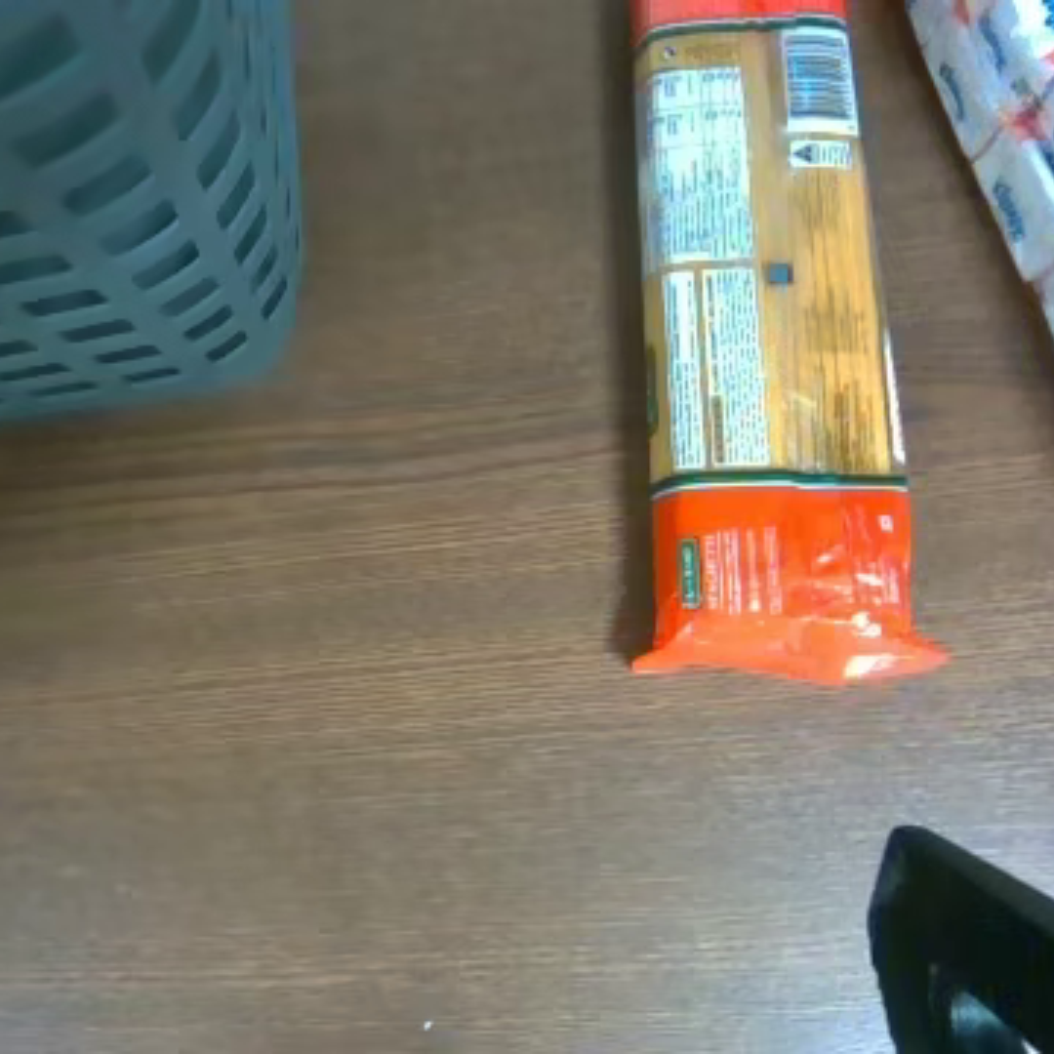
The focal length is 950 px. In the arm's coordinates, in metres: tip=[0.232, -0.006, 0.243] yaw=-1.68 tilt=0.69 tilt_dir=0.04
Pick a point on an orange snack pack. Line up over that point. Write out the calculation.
Orange snack pack: pixel (780, 464)
Spot straight below the gripper: (492, 798)
Offset right in the image ≈ 0.101 m
Offset up in the image ≈ 0.111 m
Image right, in the arm's axes = (cos(yaw), sin(yaw)) = (cos(-1.68), sin(-1.68)) = (-0.109, -0.994)
Image up, in the arm's axes = (-sin(yaw), cos(yaw)) = (0.994, -0.109)
Move = offset right × image right + offset up × image up = 0.101 × (-0.109, -0.994) + 0.111 × (0.994, -0.109) = (0.099, -0.112) m
Goal = tip + move = (0.232, -0.006) + (0.099, -0.112) = (0.331, -0.118) m
Distance to move = √(0.099² + (-0.112)²) = 0.149 m
Lined up already (within 0.02 m)? 0.149 ≥ 0.02, so no
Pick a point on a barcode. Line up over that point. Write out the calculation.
Barcode: pixel (818, 62)
Spot straight below the gripper: (492, 798)
Offset right in the image ≈ 0.130 m
Offset up in the image ≈ 0.271 m
Image right, in the arm's axes = (cos(yaw), sin(yaw)) = (cos(-1.68), sin(-1.68)) = (-0.109, -0.994)
Image up, in the arm's axes = (-sin(yaw), cos(yaw)) = (0.994, -0.109)
Move = offset right × image right + offset up × image up = 0.130 × (-0.109, -0.994) + 0.271 × (0.994, -0.109) = (0.255, -0.159) m
Goal = tip + move = (0.232, -0.006) + (0.255, -0.159) = (0.487, -0.165) m
Distance to move = √(0.255² + (-0.159)²) = 0.301 m
Lined up already (within 0.02 m)? 0.301 ≥ 0.02, so no
